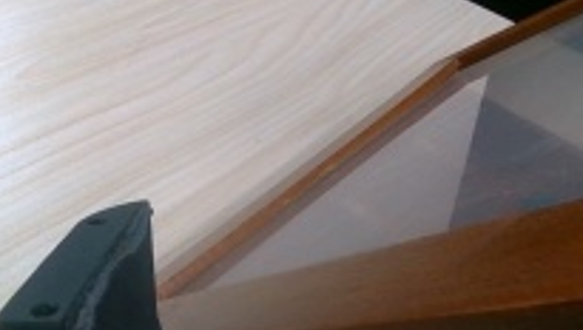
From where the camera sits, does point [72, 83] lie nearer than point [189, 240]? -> no
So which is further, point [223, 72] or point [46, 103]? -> point [223, 72]
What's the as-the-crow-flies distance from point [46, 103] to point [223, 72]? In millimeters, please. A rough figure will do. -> 112mm
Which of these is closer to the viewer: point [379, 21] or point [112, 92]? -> point [112, 92]
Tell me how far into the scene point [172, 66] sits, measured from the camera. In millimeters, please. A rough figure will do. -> 391mm
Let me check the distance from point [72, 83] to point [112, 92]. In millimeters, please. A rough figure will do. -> 23mm
